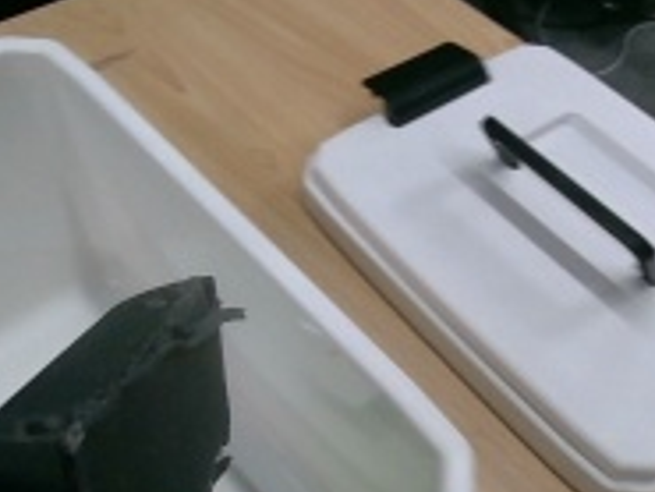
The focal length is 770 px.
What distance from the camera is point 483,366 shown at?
320 mm

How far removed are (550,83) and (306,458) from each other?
0.262m

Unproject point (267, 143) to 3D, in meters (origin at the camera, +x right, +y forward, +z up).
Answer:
(-0.030, 0.437, 0.056)

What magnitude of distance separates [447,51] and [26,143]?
22.3 centimetres

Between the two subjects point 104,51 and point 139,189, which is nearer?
point 139,189

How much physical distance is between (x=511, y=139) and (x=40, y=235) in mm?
201

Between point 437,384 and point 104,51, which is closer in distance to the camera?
point 437,384

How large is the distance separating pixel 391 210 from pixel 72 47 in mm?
245

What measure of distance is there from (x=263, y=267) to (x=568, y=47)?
1.349m

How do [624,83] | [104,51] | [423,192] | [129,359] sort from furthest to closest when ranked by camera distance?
[624,83]
[104,51]
[423,192]
[129,359]

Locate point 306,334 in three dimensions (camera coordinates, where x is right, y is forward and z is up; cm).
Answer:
(-0.5, 21.3, -2.4)

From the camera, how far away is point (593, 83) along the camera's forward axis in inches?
16.33

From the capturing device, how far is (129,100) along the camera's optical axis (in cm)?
46.3

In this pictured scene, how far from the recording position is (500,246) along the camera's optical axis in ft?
1.133

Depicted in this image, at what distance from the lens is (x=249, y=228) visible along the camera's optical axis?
225 millimetres

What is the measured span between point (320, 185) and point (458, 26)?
18.0cm

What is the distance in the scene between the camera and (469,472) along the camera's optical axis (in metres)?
0.178

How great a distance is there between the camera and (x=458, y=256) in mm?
344

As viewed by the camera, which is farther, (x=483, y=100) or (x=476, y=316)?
(x=483, y=100)

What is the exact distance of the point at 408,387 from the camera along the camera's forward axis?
0.193m

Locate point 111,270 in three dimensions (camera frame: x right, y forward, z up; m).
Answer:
(-0.087, 0.339, -0.011)

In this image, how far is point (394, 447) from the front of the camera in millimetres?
201

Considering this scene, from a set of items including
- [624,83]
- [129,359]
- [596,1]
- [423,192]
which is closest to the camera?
[129,359]
